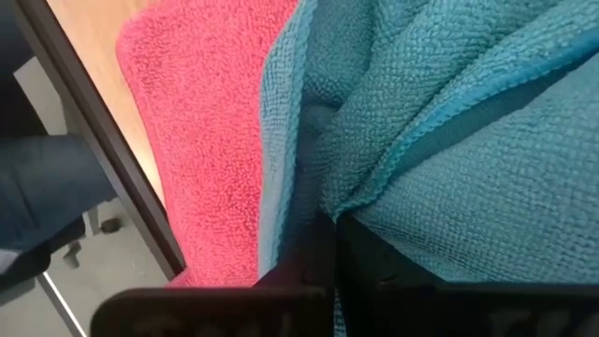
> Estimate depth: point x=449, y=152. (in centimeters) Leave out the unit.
9.2
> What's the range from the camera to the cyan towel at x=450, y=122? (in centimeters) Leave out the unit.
9.1
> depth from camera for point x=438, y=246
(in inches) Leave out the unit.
3.6
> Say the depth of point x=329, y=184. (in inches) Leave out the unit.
4.0
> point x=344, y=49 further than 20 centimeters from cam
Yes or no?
no
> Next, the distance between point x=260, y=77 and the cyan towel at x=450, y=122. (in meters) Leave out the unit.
0.069
